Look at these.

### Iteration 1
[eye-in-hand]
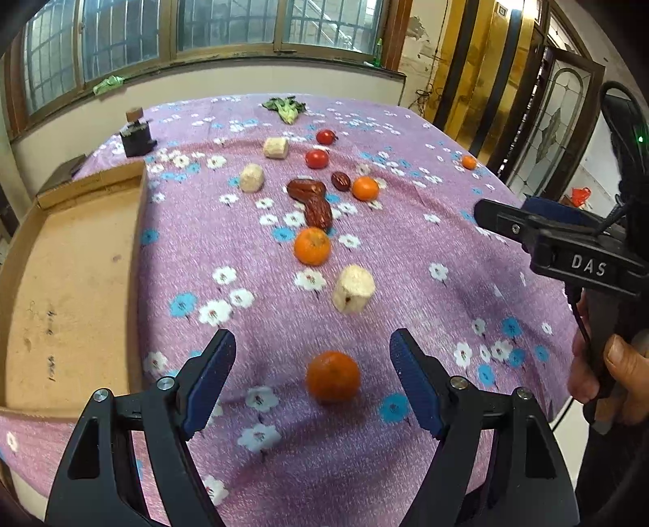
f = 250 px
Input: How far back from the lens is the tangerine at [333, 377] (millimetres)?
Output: ~138 mm

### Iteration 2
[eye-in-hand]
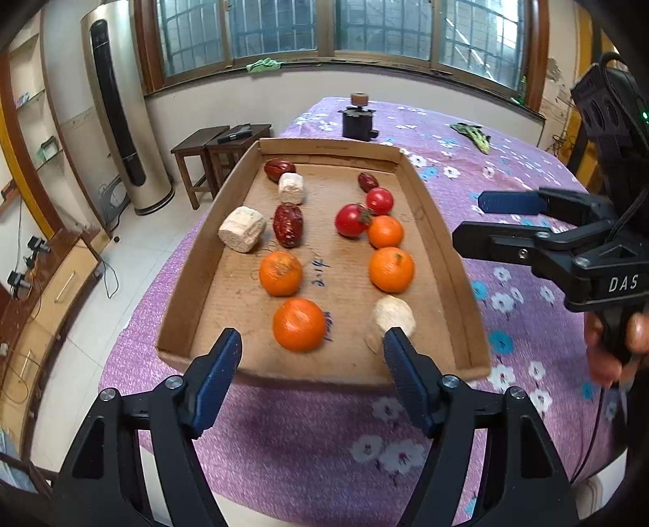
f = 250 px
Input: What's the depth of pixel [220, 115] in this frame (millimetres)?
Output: ~1374 mm
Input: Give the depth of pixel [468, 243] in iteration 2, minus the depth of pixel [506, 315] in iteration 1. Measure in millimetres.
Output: -85 mm
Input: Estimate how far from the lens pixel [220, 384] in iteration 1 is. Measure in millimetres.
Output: ~89 mm
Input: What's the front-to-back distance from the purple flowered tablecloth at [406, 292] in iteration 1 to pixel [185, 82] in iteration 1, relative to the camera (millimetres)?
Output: ~722 mm
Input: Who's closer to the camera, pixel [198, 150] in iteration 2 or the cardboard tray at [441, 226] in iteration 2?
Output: the cardboard tray at [441, 226] in iteration 2
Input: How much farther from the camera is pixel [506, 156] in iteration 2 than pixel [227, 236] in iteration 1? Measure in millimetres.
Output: 200 mm
